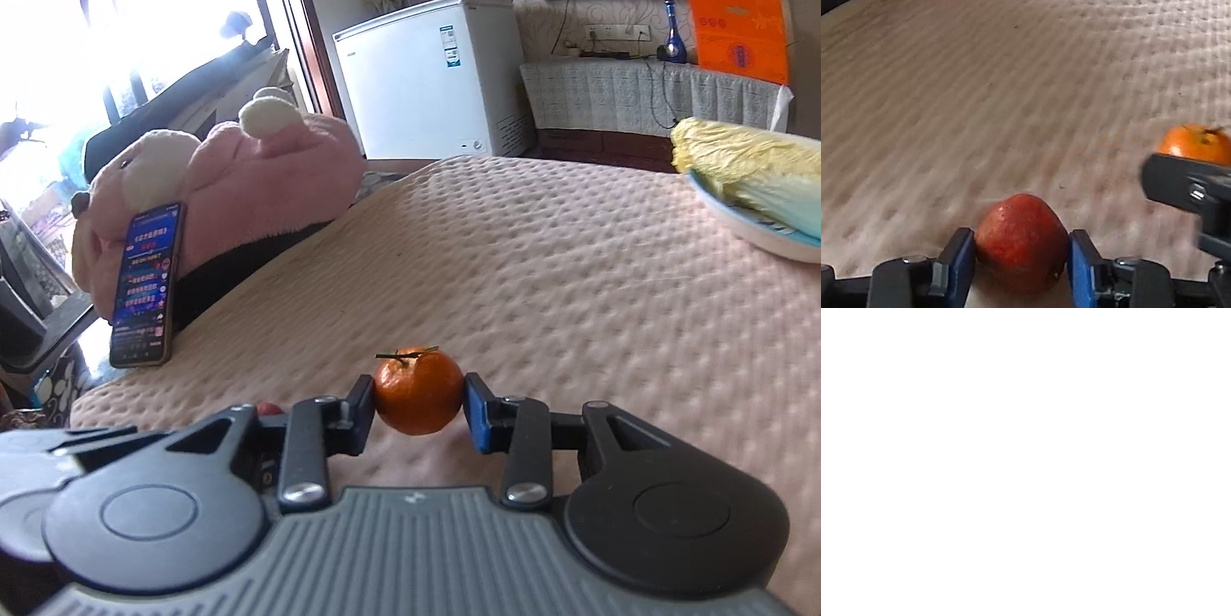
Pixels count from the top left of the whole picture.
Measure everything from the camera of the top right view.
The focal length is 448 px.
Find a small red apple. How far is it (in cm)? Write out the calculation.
Location: (1020, 243)
Endpoints: (993, 204), (1053, 286)
Span in pixels = √((1053 − 993)² + (286 − 204)²) = 102 px
True span ≈ 3.5 cm
Depth = focal length × true span ÷ span in pixels = 448 × 3.5 ÷ 102 = 15.4 cm
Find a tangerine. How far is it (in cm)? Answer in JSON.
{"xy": [1200, 144], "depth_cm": 17.0}
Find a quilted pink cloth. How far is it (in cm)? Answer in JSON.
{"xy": [993, 72], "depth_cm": 26.9}
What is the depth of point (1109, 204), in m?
0.20
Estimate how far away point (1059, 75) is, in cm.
27.8
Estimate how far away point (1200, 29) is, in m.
0.37
